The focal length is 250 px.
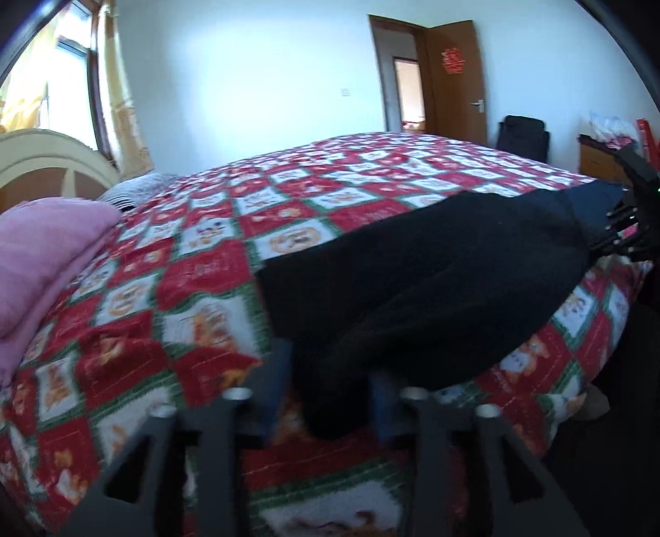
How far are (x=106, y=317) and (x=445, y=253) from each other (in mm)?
301

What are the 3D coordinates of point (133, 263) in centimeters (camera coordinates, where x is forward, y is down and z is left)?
(27.2, -2.5, 25.7)

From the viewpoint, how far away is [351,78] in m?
1.93

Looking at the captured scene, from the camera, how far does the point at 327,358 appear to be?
4.48 inches

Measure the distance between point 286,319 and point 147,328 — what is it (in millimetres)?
123

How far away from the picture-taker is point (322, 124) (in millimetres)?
2122

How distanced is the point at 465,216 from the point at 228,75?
2.43 metres

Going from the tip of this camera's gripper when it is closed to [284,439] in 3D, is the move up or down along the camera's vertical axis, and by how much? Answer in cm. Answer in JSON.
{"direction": "down", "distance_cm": 4.5}

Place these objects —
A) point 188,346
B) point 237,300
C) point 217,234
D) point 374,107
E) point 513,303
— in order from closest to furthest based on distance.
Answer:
point 513,303, point 188,346, point 237,300, point 217,234, point 374,107

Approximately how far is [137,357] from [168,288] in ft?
0.26

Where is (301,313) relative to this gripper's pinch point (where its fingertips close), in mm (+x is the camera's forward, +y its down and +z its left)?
(8, -17, 11)

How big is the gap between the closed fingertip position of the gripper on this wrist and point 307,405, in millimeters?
33

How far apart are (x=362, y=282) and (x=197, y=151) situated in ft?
7.69

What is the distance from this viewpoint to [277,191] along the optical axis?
445 mm

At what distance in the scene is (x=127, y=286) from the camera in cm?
22.3

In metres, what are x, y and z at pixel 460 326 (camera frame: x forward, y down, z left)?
(0.114, 0.023, -0.071)

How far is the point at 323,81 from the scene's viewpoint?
1.88m

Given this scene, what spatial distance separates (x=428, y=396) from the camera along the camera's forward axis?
0.07 m

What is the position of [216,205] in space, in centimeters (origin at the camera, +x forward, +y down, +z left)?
(44.3, -14.8, 20.4)

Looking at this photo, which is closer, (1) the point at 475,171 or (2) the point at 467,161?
(1) the point at 475,171

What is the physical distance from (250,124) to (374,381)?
7.926 ft

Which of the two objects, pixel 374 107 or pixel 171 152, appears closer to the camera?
pixel 171 152

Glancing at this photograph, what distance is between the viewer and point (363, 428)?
0.368 ft

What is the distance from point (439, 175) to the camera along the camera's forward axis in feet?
1.47

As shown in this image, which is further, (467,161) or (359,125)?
(359,125)

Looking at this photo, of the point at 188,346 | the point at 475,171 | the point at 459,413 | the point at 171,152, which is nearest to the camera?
the point at 459,413

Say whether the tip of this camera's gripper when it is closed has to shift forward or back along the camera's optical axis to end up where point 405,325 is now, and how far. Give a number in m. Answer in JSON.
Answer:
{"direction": "back", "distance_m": 0.019}
